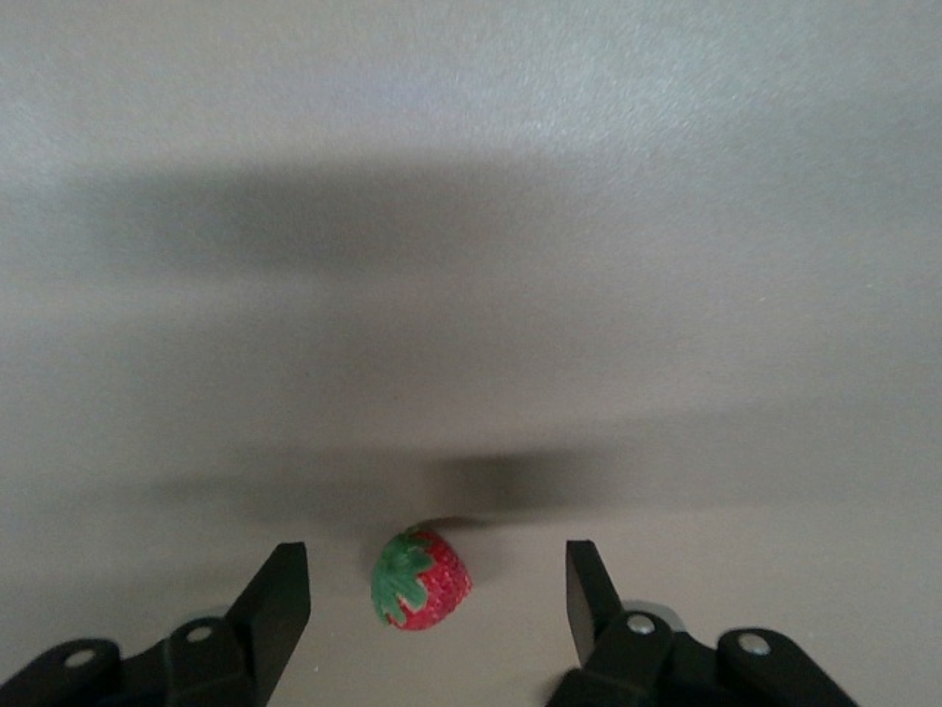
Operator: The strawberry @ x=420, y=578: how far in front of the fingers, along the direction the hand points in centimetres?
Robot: 1.9
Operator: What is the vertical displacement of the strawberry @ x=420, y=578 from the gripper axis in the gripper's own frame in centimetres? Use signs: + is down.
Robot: +1.4
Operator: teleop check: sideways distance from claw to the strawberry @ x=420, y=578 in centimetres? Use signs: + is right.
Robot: -0.7
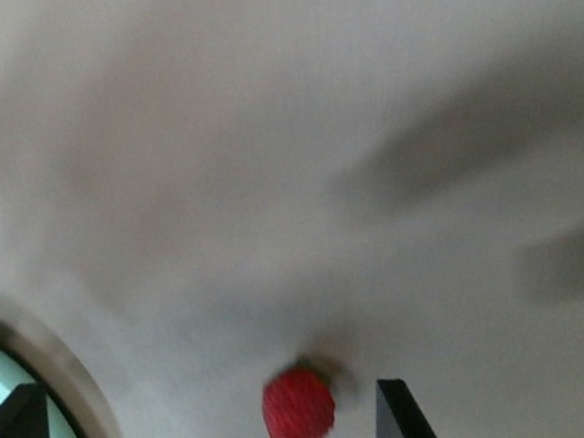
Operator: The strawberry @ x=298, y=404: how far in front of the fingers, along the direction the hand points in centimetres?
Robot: 6.9
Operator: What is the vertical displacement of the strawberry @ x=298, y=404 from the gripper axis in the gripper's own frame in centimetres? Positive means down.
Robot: +4.1
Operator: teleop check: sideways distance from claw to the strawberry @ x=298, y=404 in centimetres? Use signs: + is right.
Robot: +3.2
